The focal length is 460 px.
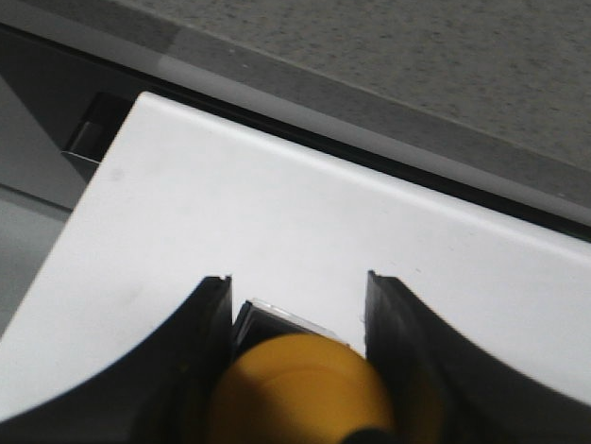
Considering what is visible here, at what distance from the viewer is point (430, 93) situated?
28.6cm

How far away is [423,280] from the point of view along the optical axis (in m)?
0.35

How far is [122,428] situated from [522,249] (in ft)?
1.20

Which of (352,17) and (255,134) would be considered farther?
(255,134)

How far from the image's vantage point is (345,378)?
0.299 feet

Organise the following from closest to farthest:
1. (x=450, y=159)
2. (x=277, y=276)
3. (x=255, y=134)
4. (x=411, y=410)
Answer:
(x=411, y=410) < (x=450, y=159) < (x=277, y=276) < (x=255, y=134)

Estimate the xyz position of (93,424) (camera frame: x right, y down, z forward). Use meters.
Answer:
(-0.023, 0.023, 0.055)

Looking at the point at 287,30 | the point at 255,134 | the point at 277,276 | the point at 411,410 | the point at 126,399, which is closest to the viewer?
the point at 126,399

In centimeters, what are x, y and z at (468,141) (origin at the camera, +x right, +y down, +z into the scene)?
(10.9, -5.1, 29.3)

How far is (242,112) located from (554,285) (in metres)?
0.28

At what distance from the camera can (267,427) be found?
85mm

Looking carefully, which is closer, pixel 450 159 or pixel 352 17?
pixel 352 17

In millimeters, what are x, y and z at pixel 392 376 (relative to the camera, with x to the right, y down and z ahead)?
(19, 31, 95)

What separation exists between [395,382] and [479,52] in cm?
26.9

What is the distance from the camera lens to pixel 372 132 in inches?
13.13

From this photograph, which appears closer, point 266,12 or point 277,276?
point 266,12

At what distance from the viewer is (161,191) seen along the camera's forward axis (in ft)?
1.15

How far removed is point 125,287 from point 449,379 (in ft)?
0.96

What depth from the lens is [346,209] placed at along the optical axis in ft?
1.18

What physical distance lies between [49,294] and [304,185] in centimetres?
19.4

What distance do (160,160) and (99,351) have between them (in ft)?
0.47

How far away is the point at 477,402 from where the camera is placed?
0.06 metres

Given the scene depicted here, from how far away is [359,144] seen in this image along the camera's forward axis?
35.7 centimetres
